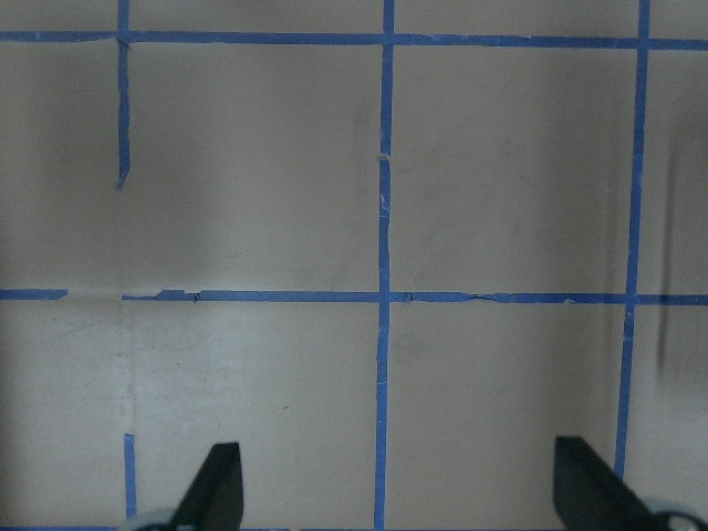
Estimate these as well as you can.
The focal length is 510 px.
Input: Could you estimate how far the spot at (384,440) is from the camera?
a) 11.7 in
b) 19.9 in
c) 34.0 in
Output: b
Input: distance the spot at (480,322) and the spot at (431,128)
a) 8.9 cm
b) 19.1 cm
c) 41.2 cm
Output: b
